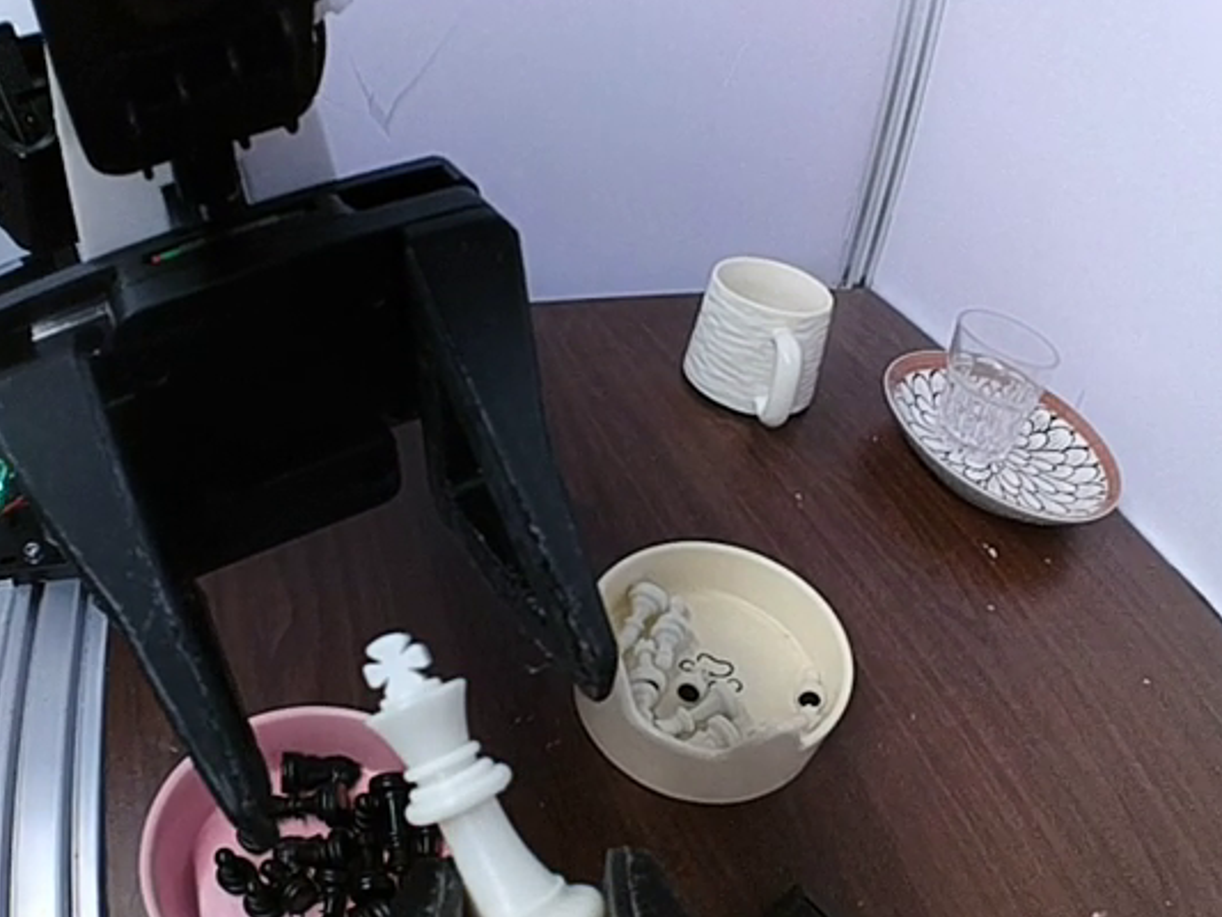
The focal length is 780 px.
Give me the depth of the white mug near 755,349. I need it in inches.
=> around 20.0 inches
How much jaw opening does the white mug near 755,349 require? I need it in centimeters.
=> around 9.2 centimeters
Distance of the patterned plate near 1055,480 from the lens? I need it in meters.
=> around 0.502 meters
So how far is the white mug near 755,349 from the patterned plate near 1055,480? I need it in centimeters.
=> around 26.8 centimeters
